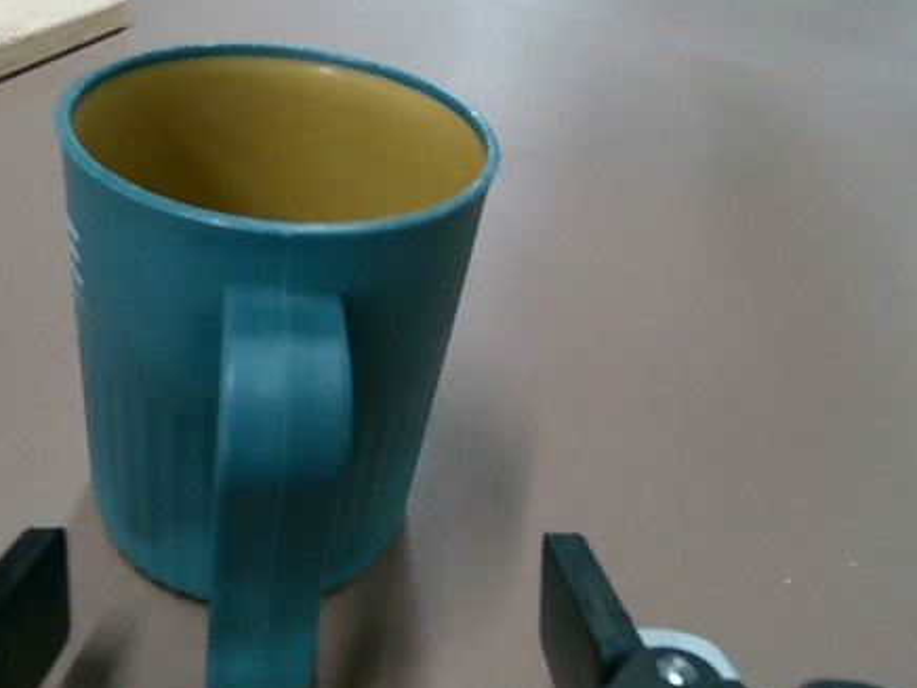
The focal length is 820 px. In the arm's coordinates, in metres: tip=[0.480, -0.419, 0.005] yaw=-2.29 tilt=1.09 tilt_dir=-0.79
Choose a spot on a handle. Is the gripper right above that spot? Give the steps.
Handle: pixel (284, 407)
Going straight down, the gripper lands at: (308, 546)
Error right in the picture ≈ -0.007 m
Error up in the picture ≈ -0.024 m (as if seen from straight overhead; perspective puts the point's pixel above the landing spot)
Picture right, in the arm's axes = (cos(yaw), sin(yaw)) = (cos(-2.29), sin(-2.29)) = (-0.659, -0.752)
Picture up, in the arm's axes = (-sin(yaw), cos(yaw)) = (0.752, -0.659)
Move = error right × picture right + error up × picture up = -0.007 × (-0.659, -0.752) + (-0.024) × (0.752, -0.659) = (-0.013, 0.021) m
Target = tip + move = (0.480, -0.419) + (-0.013, 0.021) = (0.467, -0.398) m
Length of the move = √((-0.013)² + 0.021²) = 0.025 m
Lined up (within 0.02 m)? 0.025 ≥ 0.02, so no
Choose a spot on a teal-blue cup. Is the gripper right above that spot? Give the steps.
Teal-blue cup: pixel (276, 203)
Going straight down, the gripper lands at: (308, 546)
Error right in the picture ≈ -0.013 m
Error up in the picture ≈ 0.062 m
Picture right, in the arm's axes = (cos(yaw), sin(yaw)) = (cos(-2.29), sin(-2.29)) = (-0.659, -0.752)
Picture up, in the arm's axes = (-sin(yaw), cos(yaw)) = (0.752, -0.659)
Move = error right × picture right + error up × picture up = -0.013 × (-0.659, -0.752) + 0.062 × (0.752, -0.659) = (0.055, -0.031) m
Target = tip + move = (0.480, -0.419) + (0.055, -0.031) = (0.535, -0.450) m
Length of the move = √(0.055² + (-0.031)²) = 0.063 m
Lined up (within 0.02 m)? 0.063 ≥ 0.02, so no
